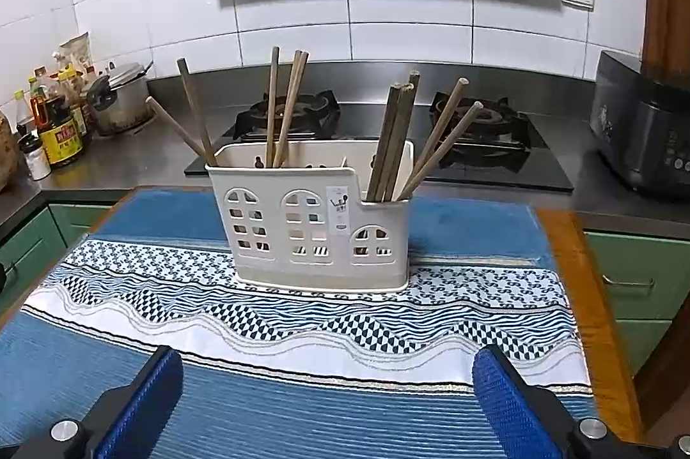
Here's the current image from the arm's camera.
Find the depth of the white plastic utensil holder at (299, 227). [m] 0.375 metres, roughly.
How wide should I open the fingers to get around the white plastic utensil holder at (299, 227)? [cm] About 18.4 centimetres across.
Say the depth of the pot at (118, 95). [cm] Close to 98.3 centimetres.
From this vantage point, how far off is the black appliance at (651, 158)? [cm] Roughly 52.3 centimetres.
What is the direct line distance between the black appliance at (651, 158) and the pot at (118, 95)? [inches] I get 51.7 inches.
